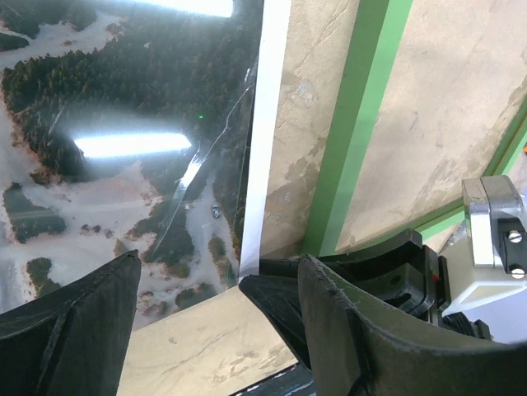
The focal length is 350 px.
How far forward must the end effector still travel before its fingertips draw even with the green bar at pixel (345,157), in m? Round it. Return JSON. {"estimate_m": 0.10}
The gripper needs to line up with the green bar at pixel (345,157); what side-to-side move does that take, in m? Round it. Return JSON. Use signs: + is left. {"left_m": -0.08}
